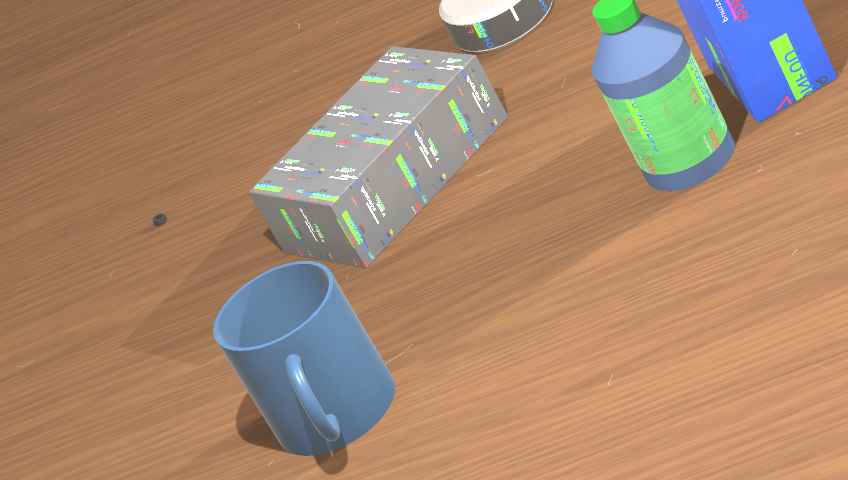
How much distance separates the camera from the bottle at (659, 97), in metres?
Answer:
Approximately 2.09 m.
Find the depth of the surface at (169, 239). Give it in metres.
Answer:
Approximately 2.39 m.
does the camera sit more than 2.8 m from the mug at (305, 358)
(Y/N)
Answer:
N.
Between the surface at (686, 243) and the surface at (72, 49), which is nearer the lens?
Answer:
The surface at (686, 243).
